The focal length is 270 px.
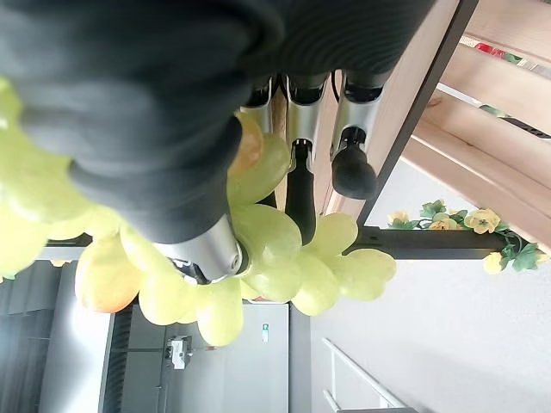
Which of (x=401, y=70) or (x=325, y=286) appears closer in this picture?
(x=325, y=286)

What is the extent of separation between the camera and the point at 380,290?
0.140 m

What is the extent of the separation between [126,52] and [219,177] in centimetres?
2.8

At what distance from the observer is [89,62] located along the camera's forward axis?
40 millimetres

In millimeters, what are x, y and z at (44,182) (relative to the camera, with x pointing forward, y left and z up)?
(74, 60, 10)

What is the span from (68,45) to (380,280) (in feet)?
0.481

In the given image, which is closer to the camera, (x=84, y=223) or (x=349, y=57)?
(x=349, y=57)

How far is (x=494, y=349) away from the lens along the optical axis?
0.927 metres

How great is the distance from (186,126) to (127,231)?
6.3cm

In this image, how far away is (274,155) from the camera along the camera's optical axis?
11.6 centimetres

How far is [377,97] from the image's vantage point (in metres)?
0.122

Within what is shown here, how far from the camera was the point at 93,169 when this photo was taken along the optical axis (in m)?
0.054

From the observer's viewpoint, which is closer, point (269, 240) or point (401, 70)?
point (269, 240)

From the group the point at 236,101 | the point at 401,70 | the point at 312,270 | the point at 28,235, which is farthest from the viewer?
the point at 401,70

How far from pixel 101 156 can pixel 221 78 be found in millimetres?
27

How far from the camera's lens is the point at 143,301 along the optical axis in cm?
11.1

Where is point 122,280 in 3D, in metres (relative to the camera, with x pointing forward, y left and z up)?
(0.108, 0.055, -0.024)

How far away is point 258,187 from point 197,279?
0.050 metres

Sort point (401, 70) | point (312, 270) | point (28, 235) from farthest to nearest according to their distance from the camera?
point (401, 70) > point (312, 270) > point (28, 235)

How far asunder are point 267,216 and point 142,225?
0.171ft

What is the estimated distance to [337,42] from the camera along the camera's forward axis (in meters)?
0.067

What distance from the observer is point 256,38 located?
53mm

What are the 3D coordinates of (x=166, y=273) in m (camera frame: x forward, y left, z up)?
(0.106, 0.037, -0.021)
